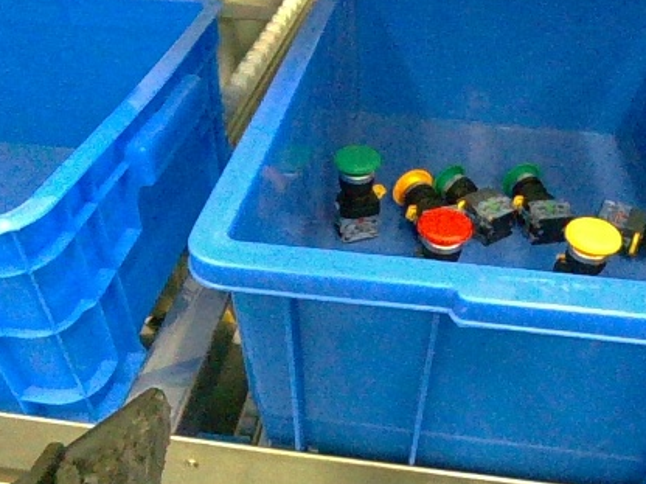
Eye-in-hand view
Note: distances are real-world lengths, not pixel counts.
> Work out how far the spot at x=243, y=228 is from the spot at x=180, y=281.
About 191 millimeters
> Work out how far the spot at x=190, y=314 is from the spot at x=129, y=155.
About 111 millimeters
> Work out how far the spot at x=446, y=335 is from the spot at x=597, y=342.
About 66 millimeters
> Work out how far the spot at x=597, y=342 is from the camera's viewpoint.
About 261 millimeters
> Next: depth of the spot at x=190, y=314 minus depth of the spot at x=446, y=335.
About 140 millimeters
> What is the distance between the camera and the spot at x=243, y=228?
About 311 millimeters
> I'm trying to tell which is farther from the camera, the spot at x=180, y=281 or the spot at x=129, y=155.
The spot at x=180, y=281
